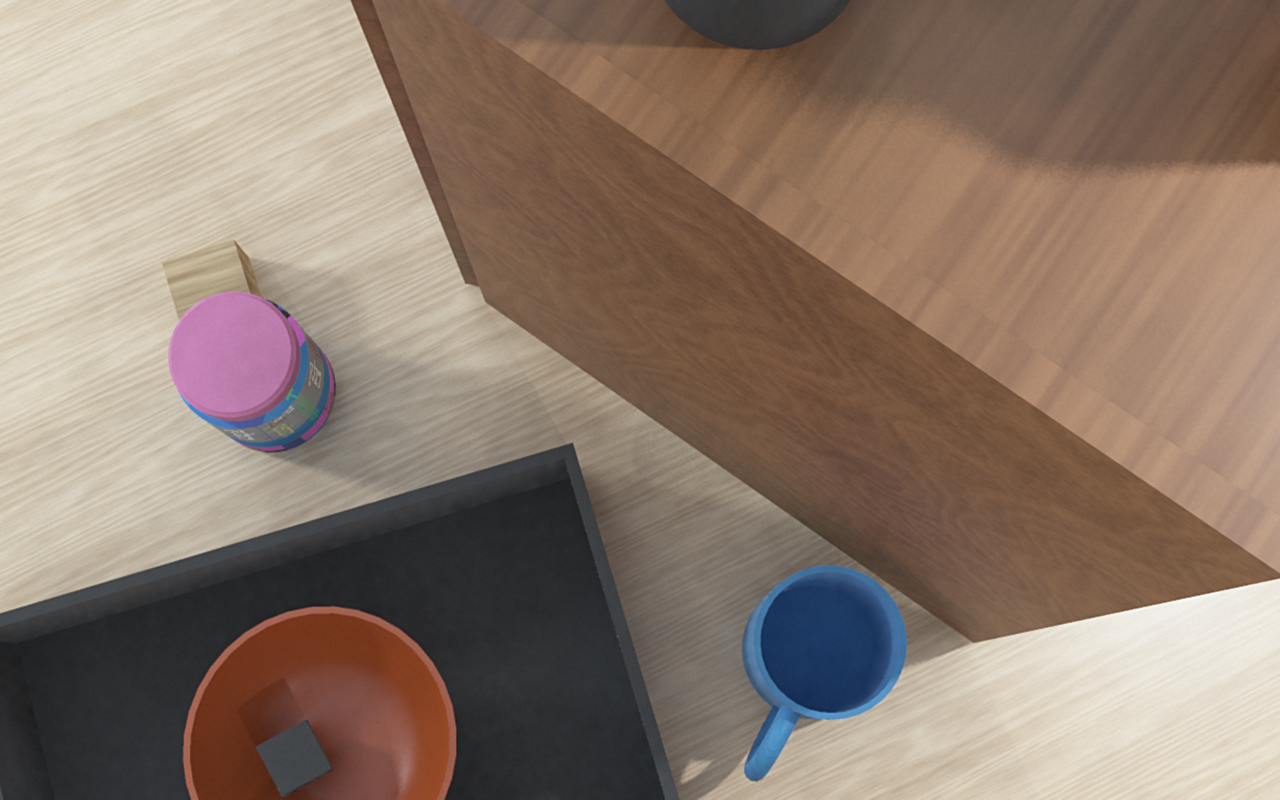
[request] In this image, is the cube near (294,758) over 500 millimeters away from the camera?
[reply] yes
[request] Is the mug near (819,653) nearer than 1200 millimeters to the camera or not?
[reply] yes
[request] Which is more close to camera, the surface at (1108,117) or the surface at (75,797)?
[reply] the surface at (1108,117)
